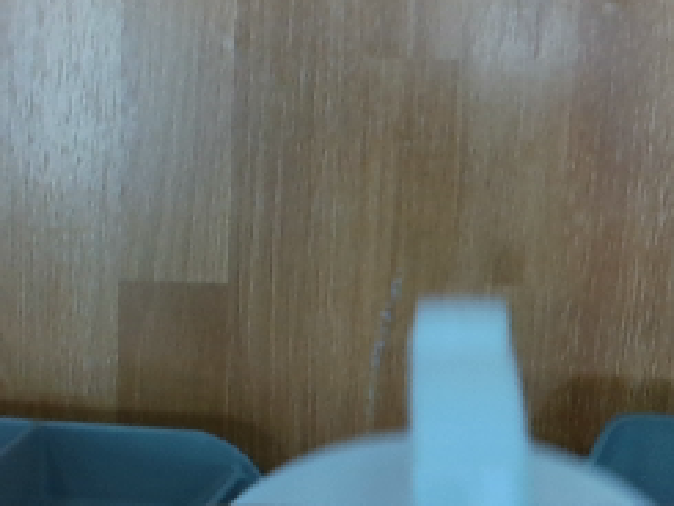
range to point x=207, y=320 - 0.215 meters
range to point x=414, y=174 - 0.204 meters
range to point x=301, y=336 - 0.214 meters
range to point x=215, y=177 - 0.209 meters
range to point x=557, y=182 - 0.201 meters
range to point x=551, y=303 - 0.206 meters
